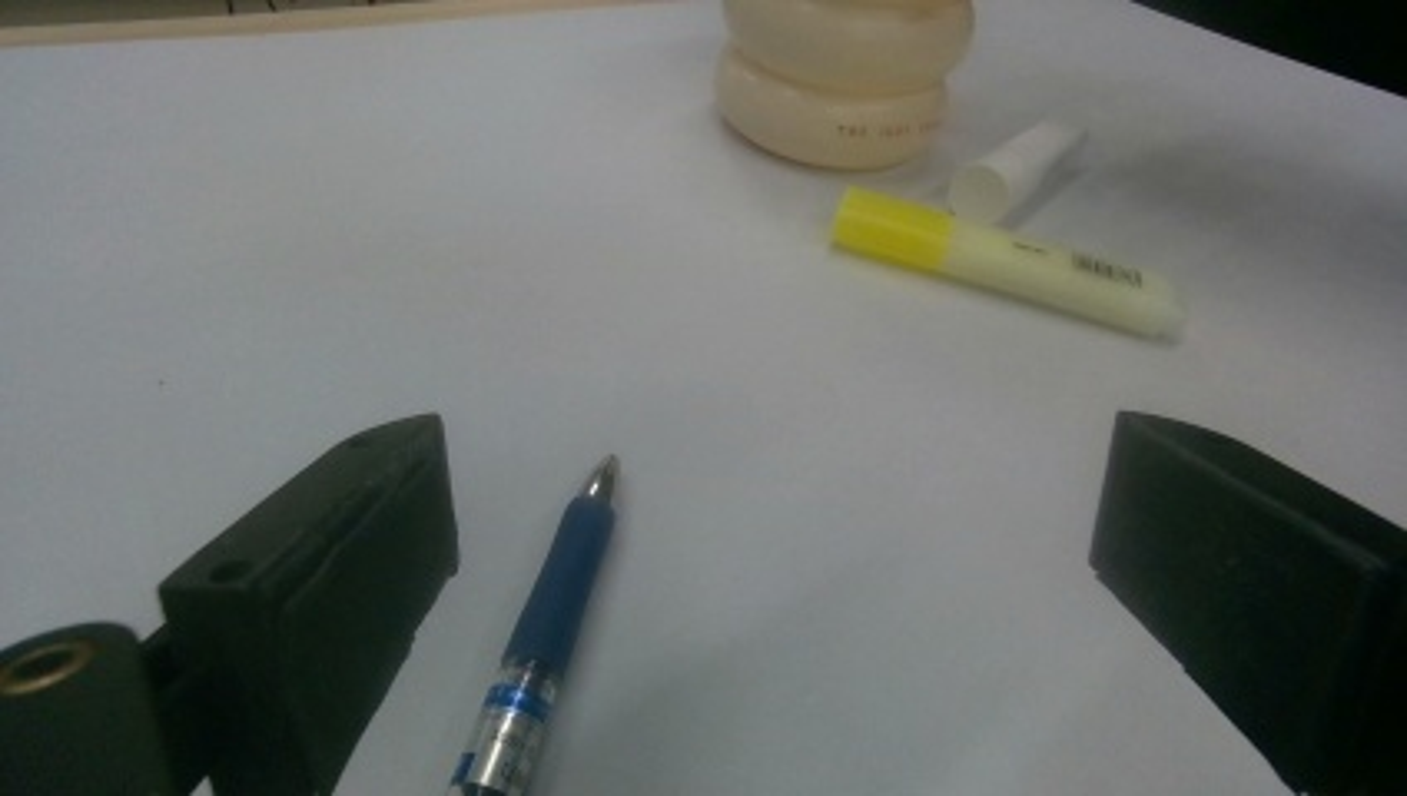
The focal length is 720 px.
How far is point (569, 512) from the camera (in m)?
0.157
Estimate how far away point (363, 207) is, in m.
0.249
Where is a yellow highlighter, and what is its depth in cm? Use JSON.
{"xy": [890, 230], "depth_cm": 25.0}
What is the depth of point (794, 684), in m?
0.146
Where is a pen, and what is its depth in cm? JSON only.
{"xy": [496, 761], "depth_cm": 12.1}
